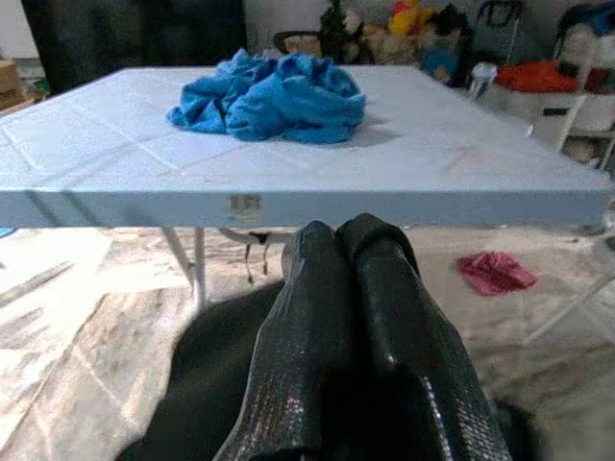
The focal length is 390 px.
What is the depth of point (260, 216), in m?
0.382
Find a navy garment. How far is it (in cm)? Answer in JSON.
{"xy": [298, 98], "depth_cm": 46.7}
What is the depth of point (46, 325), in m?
1.168
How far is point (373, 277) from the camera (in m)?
0.071
